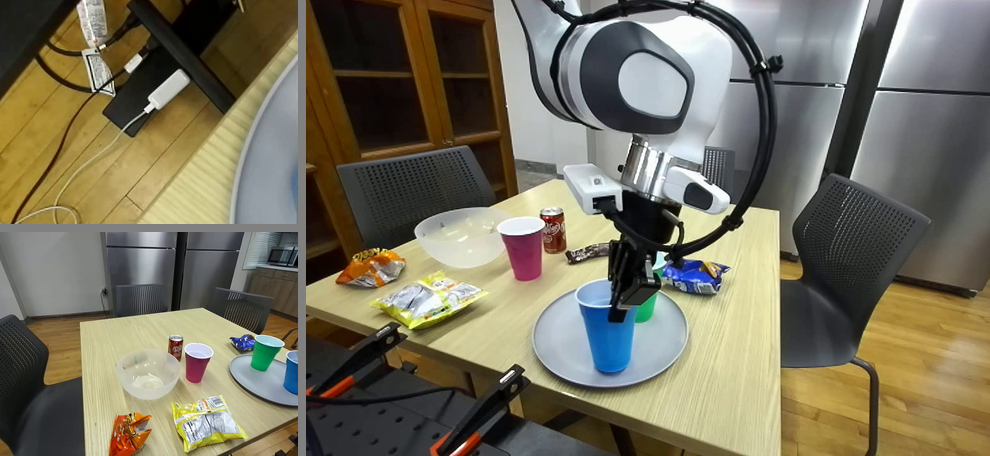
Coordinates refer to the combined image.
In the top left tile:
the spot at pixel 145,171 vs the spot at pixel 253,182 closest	spot at pixel 253,182
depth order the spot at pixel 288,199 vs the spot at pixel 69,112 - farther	spot at pixel 69,112
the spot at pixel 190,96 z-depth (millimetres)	980
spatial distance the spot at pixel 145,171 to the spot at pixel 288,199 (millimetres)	738
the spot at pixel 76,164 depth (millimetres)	1022
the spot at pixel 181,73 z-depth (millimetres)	855
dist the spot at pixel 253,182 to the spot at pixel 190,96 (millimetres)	719
